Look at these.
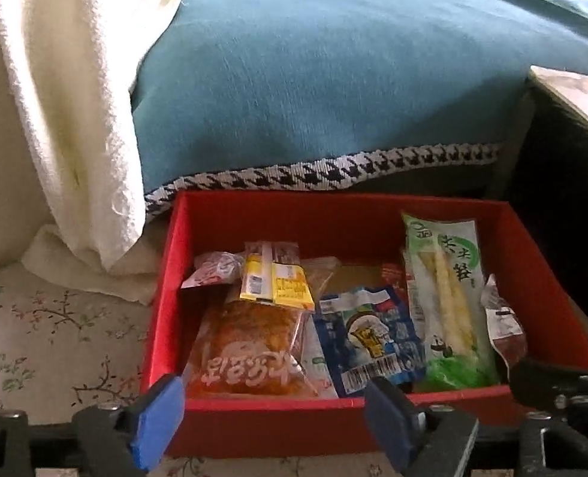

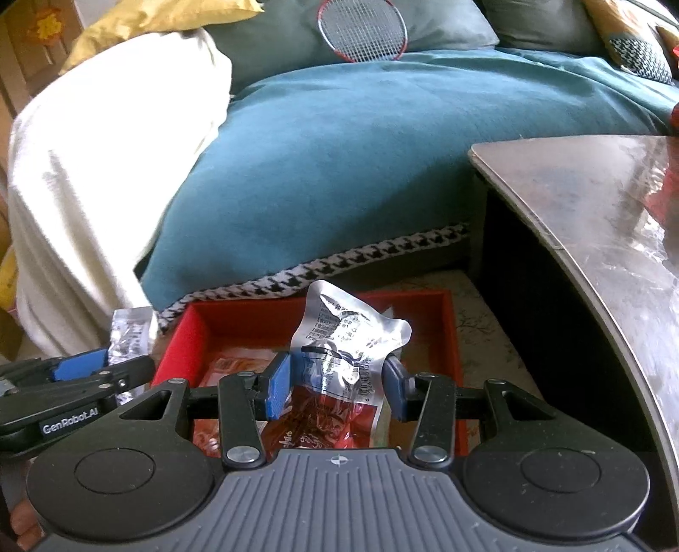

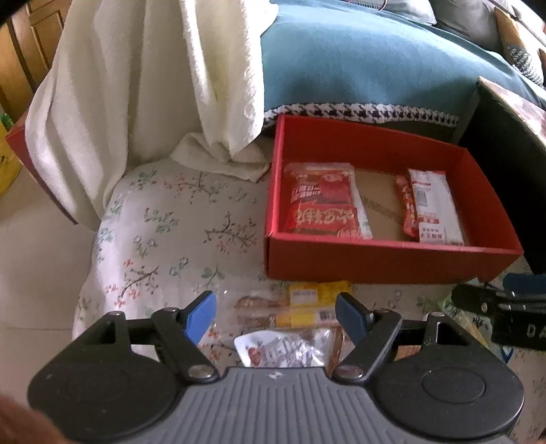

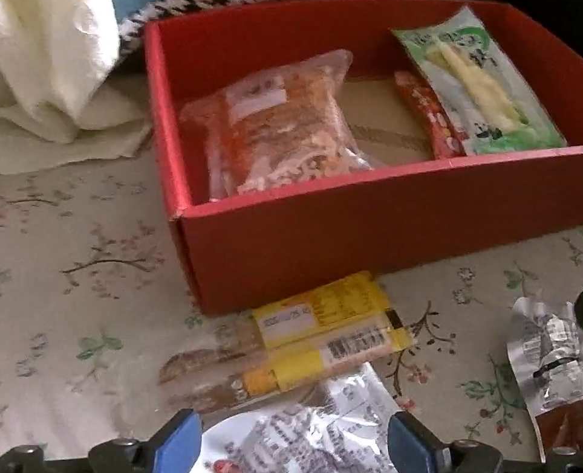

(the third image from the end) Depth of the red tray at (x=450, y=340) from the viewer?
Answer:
24.5 cm
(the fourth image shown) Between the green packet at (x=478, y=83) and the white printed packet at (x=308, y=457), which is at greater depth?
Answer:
The green packet
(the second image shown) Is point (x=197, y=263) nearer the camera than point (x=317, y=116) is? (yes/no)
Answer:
Yes
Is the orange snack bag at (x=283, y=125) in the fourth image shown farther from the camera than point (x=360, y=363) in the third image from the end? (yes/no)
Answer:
Yes
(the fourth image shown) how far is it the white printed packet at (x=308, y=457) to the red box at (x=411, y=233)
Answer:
10.5 cm
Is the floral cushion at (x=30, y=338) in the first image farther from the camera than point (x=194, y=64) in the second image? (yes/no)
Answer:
No
